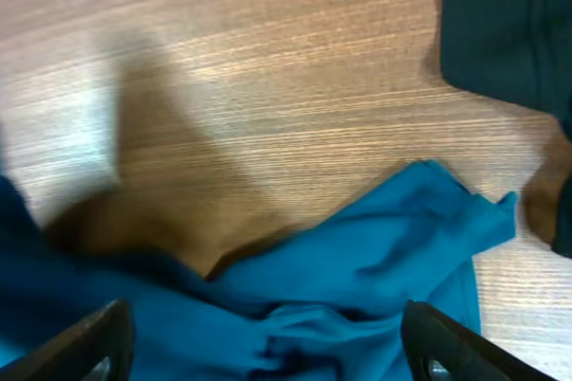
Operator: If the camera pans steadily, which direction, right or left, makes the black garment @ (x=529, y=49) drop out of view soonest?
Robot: left
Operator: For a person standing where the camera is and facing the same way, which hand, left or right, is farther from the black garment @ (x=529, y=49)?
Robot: left
